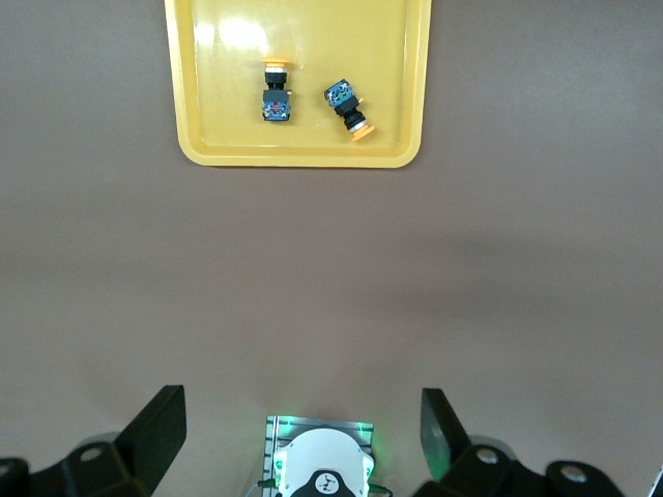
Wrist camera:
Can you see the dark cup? No.
